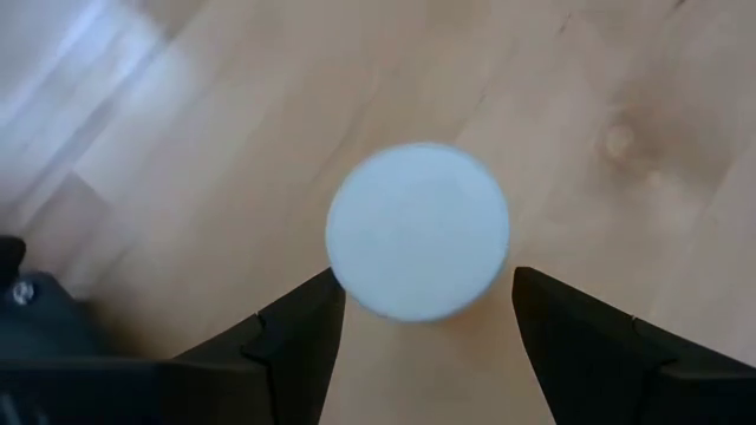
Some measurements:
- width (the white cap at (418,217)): 42 millimetres
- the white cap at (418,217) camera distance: 89 millimetres
